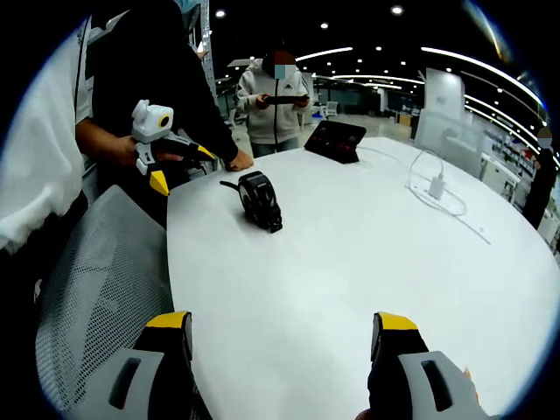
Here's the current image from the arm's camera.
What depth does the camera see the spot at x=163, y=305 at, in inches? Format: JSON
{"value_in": 8.6}
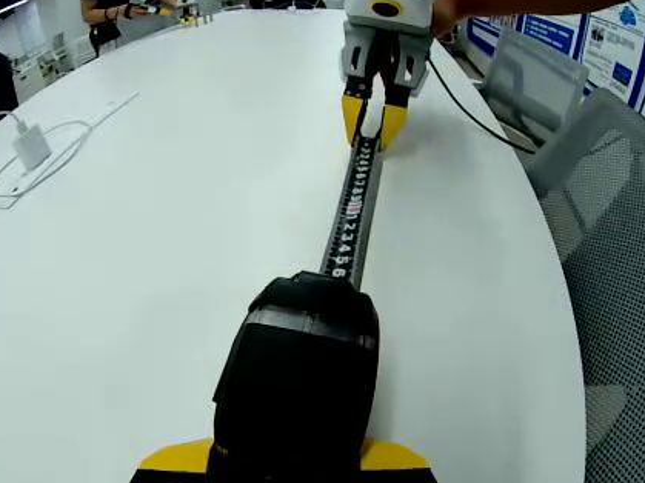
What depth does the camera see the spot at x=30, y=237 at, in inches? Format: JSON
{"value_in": 8.6}
